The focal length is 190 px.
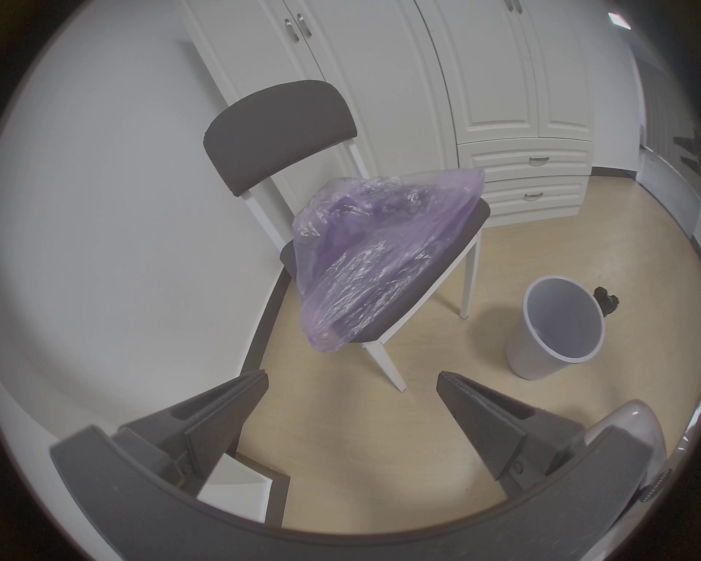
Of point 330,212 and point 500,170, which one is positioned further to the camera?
point 500,170

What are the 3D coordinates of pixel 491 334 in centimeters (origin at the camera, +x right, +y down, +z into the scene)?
(47.0, 17.7, 52.5)

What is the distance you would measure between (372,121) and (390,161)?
6.84 inches

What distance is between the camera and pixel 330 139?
0.432 metres

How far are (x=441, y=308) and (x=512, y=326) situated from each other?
26.3 centimetres

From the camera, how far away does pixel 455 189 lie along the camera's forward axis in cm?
28.9

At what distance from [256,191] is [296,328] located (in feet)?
2.300

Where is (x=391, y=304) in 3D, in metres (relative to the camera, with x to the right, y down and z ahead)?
(0.052, 0.029, 0.234)

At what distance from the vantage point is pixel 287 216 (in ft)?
3.660

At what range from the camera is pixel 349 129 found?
1.457ft

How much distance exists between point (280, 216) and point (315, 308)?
3.277ft

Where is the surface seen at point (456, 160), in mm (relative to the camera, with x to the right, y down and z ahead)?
(432, -488, 622)

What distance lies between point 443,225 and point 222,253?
827 millimetres

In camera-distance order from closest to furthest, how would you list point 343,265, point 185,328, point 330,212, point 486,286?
point 343,265
point 330,212
point 185,328
point 486,286

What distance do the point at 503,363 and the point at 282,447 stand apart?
30.95 inches

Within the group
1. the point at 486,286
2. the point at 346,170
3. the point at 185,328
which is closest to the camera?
the point at 185,328

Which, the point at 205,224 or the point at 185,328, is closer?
the point at 185,328

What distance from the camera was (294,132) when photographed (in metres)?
0.375

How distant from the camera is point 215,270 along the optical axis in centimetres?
67.3

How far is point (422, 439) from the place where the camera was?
1.351ft

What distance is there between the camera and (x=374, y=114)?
544mm

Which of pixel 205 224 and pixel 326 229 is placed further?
pixel 205 224

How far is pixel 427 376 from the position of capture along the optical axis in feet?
1.738
